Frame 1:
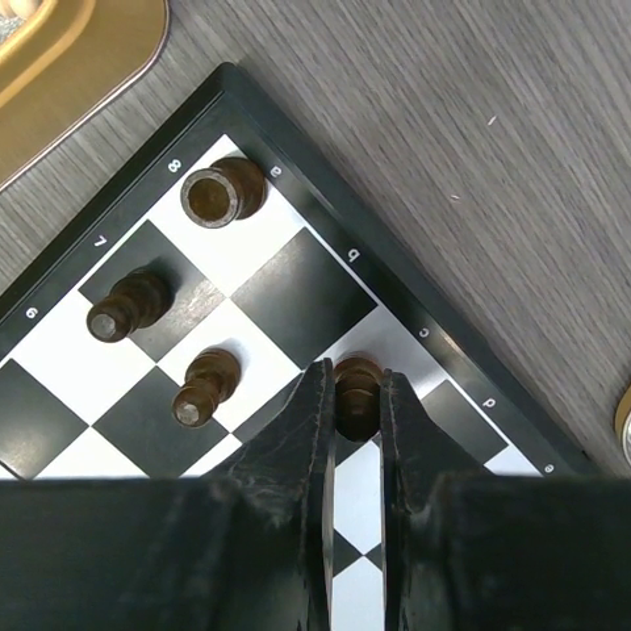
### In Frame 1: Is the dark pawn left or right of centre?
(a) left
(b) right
(a) left

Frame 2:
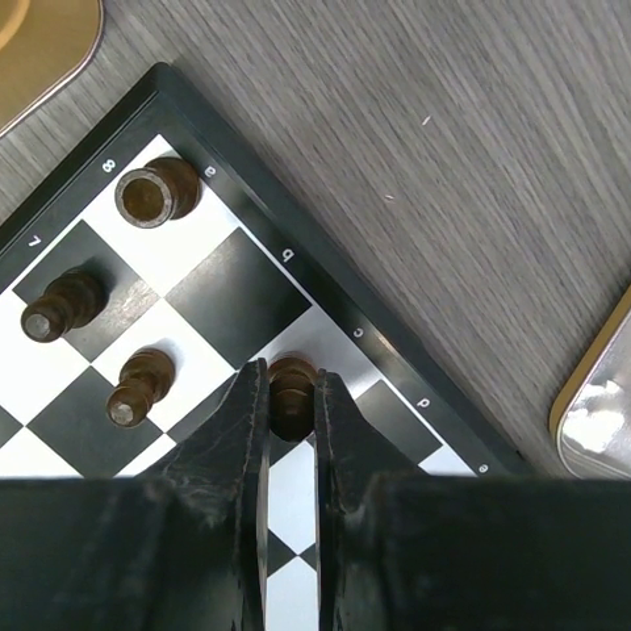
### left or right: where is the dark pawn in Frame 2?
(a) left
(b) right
(a) left

